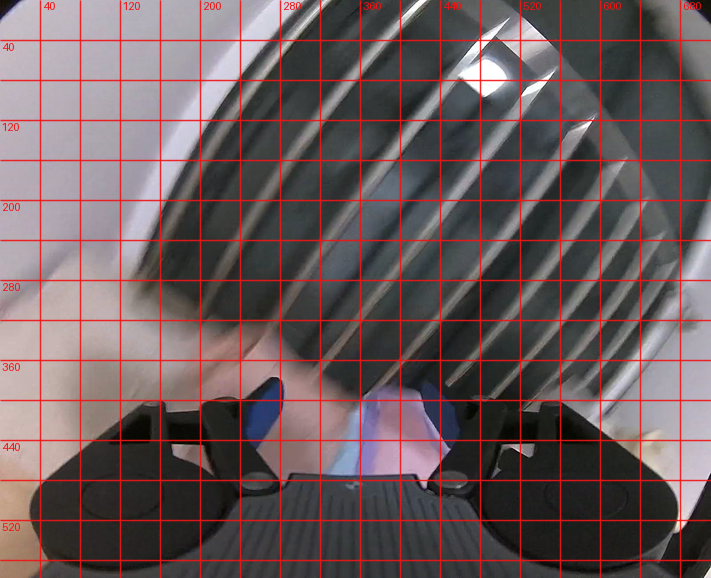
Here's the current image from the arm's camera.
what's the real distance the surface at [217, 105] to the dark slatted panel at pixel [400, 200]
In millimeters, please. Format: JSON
{"value_mm": 409}
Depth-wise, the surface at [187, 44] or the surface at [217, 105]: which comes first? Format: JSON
{"value": "surface at [187, 44]"}
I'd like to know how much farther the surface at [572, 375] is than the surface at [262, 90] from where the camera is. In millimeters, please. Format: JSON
{"value_mm": 196}
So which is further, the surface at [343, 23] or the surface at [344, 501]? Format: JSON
{"value": "surface at [343, 23]"}
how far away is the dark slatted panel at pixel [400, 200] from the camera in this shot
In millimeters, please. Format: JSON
{"value_mm": 592}
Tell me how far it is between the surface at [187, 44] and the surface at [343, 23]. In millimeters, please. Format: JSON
{"value_mm": 298}
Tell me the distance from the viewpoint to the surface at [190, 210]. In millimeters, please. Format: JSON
{"value_mm": 576}
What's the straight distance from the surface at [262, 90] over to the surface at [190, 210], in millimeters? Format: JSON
{"value_mm": 273}
